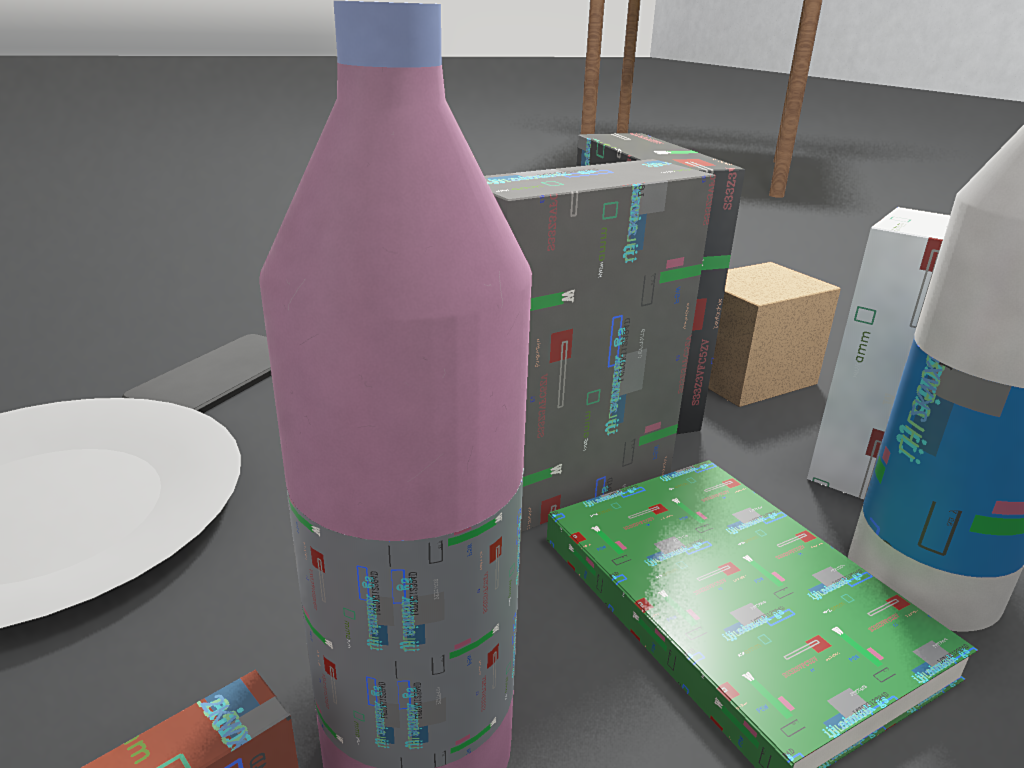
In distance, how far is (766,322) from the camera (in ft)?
2.054

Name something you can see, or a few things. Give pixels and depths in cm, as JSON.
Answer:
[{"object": "bottle", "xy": [401, 410], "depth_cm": 21.9}, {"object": "box", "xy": [604, 321], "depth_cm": 45.4}]

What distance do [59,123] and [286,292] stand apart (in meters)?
2.158

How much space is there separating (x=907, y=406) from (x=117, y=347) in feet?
2.255

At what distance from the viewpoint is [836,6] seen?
402.6cm

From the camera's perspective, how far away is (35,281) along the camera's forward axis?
886mm

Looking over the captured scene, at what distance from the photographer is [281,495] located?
0.520 metres

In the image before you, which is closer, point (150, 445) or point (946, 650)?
point (946, 650)

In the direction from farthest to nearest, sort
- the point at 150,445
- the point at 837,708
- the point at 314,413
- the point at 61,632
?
the point at 150,445, the point at 61,632, the point at 837,708, the point at 314,413

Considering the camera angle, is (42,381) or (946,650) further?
(42,381)

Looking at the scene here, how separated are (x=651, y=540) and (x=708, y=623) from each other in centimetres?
7.0

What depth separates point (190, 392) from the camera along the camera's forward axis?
0.633 m

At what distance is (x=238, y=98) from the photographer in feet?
8.288

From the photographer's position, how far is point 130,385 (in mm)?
659

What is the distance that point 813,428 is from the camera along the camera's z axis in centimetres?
62.7

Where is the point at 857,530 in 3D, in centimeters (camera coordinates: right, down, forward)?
(21.6, 9.2, 46.3)

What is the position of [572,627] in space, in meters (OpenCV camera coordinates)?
(0.034, 0.137, 0.418)

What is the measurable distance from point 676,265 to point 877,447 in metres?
0.198
